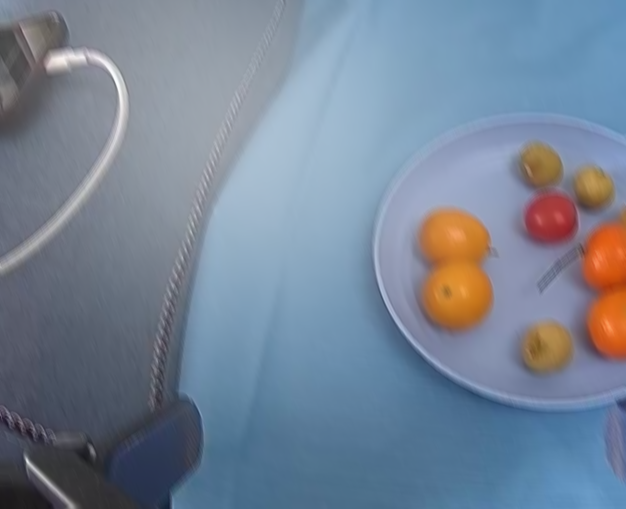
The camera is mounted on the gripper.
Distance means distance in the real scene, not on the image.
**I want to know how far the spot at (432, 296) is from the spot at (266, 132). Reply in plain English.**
Roughly 16.9 centimetres in a straight line.

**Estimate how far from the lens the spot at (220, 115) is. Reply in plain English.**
Approximately 40.0 centimetres.

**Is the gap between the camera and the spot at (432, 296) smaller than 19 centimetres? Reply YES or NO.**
NO

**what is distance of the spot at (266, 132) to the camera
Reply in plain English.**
Close to 41.0 centimetres.

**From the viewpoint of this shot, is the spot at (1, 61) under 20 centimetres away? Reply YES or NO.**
NO

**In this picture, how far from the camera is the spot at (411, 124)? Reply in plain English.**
It's 41.5 centimetres away.

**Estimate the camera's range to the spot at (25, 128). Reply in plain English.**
I'd estimate 27.3 centimetres.

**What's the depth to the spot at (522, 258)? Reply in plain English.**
33.8 centimetres from the camera.

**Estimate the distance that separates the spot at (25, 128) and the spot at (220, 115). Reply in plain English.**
About 15.2 centimetres apart.

